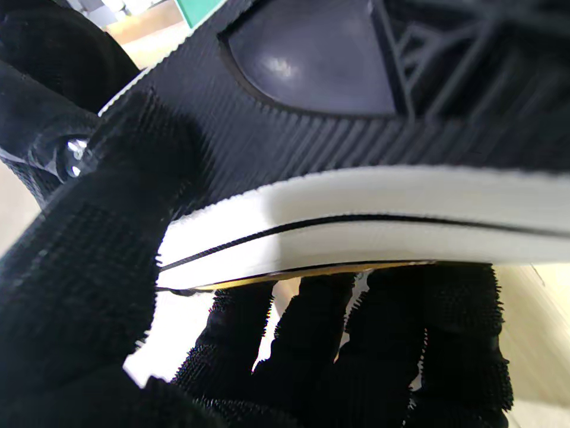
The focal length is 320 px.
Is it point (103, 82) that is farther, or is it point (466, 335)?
point (103, 82)

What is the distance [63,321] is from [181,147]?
0.151 feet

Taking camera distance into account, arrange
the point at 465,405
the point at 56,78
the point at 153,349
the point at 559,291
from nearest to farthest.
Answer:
the point at 465,405
the point at 56,78
the point at 559,291
the point at 153,349

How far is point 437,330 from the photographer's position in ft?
0.329

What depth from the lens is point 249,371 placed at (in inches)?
4.33

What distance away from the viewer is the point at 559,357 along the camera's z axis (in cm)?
24.4

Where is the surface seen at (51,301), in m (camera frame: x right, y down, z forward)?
(-0.036, 0.013, 0.047)

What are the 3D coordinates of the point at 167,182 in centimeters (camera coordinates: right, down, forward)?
(-2.7, -0.7, 7.2)

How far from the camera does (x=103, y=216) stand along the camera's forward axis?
5.8 centimetres

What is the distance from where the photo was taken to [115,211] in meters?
0.060

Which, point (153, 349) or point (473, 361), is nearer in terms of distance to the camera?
point (473, 361)

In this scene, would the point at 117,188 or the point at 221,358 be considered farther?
the point at 221,358

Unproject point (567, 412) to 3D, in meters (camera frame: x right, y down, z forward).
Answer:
(0.224, 0.156, 0.260)

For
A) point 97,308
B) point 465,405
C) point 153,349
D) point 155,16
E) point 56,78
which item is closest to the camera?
point 97,308

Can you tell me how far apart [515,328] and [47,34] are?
0.377 meters

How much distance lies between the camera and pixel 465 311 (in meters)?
0.098

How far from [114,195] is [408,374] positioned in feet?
0.302

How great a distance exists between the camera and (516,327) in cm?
28.5

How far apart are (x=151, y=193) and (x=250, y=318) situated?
0.072 metres

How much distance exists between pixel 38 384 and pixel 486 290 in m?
0.112

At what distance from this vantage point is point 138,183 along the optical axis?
6.7cm

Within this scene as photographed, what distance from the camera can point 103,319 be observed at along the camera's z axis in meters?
0.052
